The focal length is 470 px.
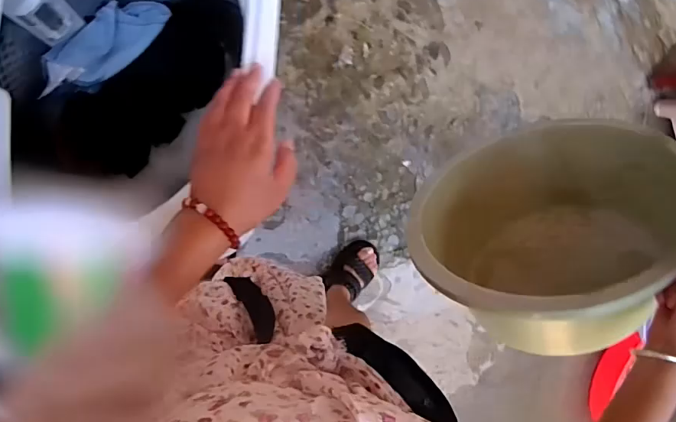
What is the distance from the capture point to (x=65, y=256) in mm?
371

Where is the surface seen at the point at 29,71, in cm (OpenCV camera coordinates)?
(-54.7, -25.5, 68.7)

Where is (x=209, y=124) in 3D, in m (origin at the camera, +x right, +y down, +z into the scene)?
(-0.114, -0.077, 0.406)

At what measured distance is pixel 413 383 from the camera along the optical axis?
0.502m

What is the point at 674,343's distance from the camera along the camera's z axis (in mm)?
314

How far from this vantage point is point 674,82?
5.499ft

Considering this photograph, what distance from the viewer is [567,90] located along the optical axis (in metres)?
1.579

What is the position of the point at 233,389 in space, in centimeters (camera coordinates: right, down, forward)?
(-6.4, 10.9, 27.0)

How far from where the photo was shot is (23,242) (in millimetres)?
389

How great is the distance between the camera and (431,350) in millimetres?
1560

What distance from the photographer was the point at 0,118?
16.12 inches

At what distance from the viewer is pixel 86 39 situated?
757 millimetres
